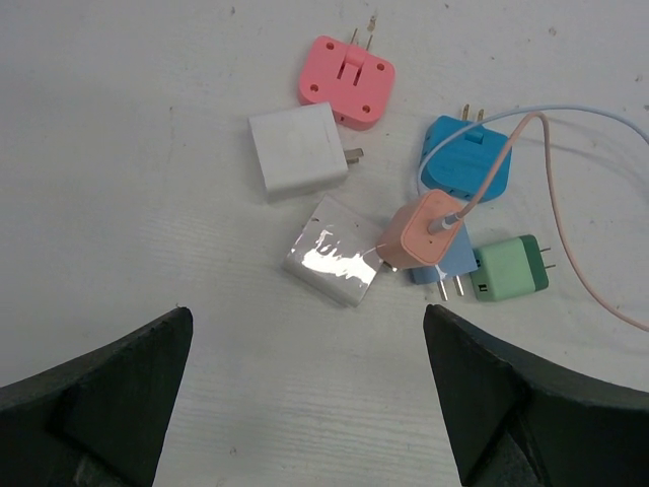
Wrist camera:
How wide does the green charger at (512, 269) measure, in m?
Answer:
0.050 m
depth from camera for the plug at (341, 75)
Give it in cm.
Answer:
28.7 cm
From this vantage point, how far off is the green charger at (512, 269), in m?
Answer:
0.272 m
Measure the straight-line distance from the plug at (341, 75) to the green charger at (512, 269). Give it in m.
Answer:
0.184 m
